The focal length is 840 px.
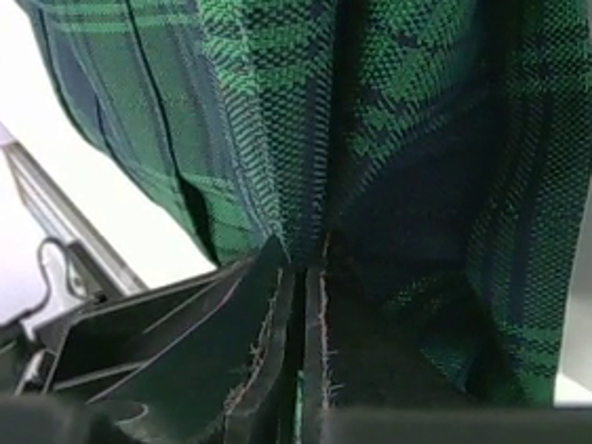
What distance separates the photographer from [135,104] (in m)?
0.235

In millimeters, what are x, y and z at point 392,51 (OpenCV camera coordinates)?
(14, -25, 119)

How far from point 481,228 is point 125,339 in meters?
0.125

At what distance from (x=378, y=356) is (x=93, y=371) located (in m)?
0.163

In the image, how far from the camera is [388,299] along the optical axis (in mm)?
157

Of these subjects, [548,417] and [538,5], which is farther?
[538,5]

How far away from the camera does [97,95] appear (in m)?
0.256

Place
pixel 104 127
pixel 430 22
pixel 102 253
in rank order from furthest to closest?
pixel 102 253, pixel 104 127, pixel 430 22

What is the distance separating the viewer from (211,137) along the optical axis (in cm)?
20.4

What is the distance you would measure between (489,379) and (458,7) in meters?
0.079

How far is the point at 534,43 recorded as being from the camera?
13.4 centimetres

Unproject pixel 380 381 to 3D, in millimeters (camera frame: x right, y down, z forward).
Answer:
(8, 15, 83)

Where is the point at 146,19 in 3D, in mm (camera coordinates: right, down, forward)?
(-38, -51, 208)

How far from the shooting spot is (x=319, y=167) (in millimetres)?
125

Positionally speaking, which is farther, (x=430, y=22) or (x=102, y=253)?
(x=102, y=253)

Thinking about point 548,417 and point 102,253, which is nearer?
point 548,417

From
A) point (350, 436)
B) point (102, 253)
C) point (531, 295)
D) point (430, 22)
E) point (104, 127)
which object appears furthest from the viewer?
point (102, 253)

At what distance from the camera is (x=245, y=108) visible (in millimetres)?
124

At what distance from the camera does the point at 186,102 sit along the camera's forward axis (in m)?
0.209

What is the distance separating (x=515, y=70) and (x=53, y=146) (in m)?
0.571

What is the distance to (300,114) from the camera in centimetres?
12.0

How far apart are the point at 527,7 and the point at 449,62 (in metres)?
0.017
